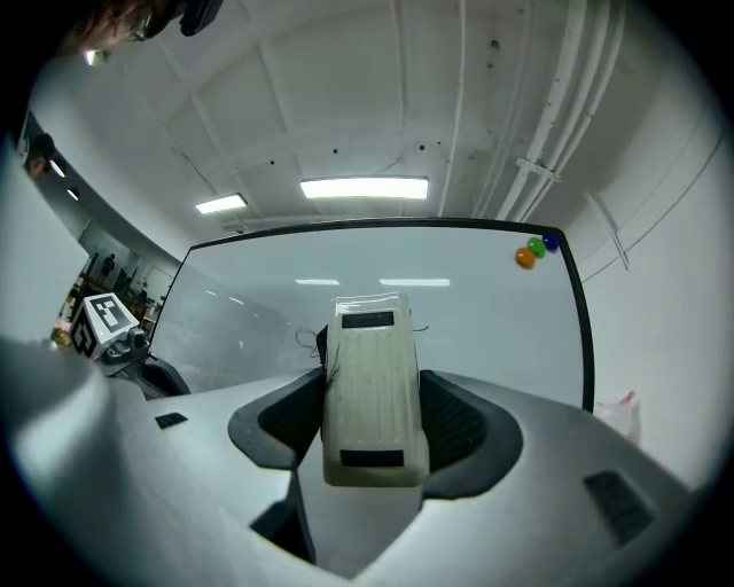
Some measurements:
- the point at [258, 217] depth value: 3.2 m
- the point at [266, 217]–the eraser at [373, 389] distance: 4.1 m
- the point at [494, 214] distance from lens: 1.7 m
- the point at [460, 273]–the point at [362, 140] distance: 2.4 m
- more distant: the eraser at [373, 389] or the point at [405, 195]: the point at [405, 195]
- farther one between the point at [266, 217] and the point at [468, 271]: the point at [266, 217]
